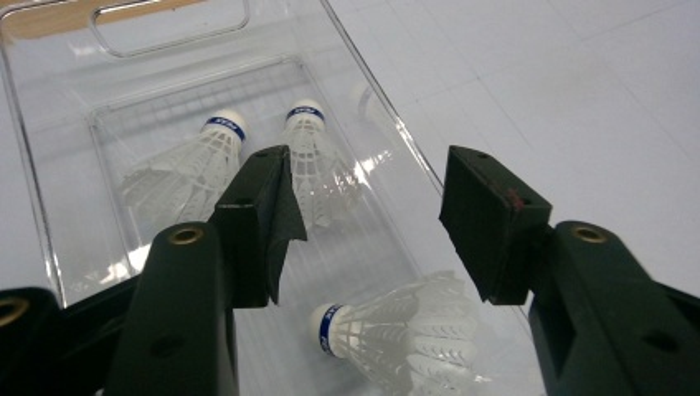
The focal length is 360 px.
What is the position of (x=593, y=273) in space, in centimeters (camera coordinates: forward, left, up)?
(6.5, -4.4, -1.4)

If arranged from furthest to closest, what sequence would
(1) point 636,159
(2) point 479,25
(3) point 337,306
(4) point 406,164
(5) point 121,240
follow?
1. (2) point 479,25
2. (1) point 636,159
3. (4) point 406,164
4. (5) point 121,240
5. (3) point 337,306

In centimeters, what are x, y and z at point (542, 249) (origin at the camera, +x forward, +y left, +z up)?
(8.1, -4.4, -1.2)

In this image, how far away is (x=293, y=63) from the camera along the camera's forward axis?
0.897ft

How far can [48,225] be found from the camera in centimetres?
20.6

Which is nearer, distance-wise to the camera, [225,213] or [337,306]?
[225,213]

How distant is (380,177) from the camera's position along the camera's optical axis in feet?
0.80

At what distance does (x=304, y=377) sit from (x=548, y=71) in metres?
0.30

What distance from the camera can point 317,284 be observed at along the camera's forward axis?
0.21 meters

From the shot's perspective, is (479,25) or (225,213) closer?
(225,213)

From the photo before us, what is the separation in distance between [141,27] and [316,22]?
0.439 feet

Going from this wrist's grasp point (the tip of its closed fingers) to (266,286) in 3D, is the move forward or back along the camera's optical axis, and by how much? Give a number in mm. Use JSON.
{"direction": "back", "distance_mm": 22}

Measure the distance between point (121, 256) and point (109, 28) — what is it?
17.9 cm

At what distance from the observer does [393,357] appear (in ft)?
0.43

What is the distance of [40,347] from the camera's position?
0.184ft

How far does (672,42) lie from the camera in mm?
336

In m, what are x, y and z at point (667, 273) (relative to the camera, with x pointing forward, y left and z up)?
(0.242, -0.216, -0.051)

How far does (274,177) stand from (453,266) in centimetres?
16.3

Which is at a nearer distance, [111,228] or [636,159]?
[111,228]

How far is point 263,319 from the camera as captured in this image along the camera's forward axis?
0.657 feet

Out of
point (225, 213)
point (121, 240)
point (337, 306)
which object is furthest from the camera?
point (121, 240)

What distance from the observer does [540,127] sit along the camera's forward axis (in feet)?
0.91

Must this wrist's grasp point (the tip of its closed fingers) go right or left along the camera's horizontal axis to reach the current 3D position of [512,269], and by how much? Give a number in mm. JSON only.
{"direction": "right", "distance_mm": 33}

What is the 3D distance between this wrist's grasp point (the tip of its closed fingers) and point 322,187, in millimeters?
119

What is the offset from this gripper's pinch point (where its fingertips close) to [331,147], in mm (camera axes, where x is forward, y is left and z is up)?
(113, 17, 27)

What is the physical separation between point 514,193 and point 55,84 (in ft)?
0.98

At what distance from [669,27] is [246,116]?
0.41 meters
